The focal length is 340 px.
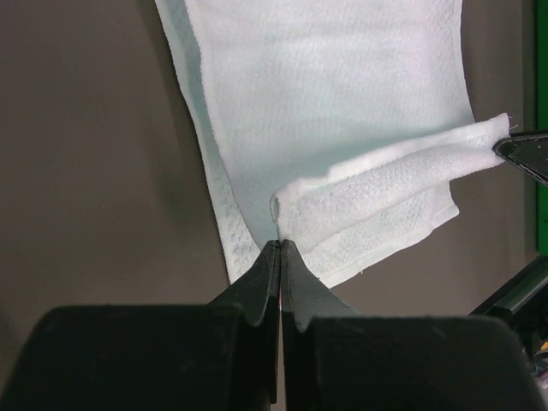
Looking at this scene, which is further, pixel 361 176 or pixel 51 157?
pixel 361 176

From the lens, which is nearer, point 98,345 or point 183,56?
point 98,345

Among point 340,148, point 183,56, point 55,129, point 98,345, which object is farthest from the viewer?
point 340,148

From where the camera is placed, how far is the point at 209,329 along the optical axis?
33 mm

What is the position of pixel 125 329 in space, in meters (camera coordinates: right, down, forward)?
(-0.015, 0.012, 0.033)

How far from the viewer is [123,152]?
0.558 feet

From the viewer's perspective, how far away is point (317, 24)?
217mm

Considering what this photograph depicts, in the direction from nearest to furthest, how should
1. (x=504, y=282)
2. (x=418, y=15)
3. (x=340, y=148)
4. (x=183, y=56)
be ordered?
(x=183, y=56) → (x=340, y=148) → (x=418, y=15) → (x=504, y=282)

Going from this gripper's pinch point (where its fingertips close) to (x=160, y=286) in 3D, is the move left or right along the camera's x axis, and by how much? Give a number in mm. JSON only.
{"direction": "left", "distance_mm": 67}

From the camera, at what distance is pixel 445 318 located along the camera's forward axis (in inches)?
1.30

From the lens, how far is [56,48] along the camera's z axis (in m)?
0.15

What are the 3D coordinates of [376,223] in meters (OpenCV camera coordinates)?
(0.078, 0.013, 0.267)

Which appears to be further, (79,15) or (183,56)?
(183,56)

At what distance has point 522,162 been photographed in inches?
10.16

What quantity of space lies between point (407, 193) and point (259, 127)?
0.326ft

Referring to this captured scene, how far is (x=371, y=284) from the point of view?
27.8 centimetres

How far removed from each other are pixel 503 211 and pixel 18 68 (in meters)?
0.45

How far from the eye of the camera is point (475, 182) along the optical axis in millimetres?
346

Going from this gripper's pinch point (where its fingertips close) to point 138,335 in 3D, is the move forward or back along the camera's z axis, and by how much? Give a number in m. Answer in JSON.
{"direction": "back", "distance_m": 0.117}

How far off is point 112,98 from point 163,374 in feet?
0.55

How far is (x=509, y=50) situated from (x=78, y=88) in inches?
16.09

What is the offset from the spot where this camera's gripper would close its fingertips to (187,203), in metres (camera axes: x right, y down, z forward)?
(-0.052, -0.021, 0.041)

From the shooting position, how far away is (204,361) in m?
0.03

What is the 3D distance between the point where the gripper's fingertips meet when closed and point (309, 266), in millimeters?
92

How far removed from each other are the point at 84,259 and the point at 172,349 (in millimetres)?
160

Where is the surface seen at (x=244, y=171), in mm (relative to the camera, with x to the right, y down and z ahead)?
(-20, -20, 194)
